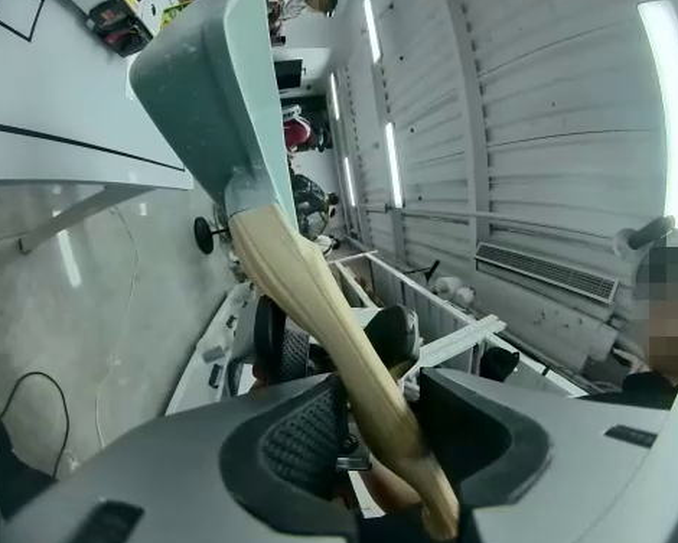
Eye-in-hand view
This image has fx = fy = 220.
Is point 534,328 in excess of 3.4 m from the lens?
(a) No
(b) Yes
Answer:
(a) No
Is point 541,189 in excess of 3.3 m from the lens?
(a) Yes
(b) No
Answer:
(b) No
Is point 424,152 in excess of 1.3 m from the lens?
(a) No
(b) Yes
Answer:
(b) Yes
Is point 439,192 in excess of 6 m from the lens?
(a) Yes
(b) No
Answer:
(b) No
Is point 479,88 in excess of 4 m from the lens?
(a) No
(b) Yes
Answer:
(a) No
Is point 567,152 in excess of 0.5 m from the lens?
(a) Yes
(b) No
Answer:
(a) Yes
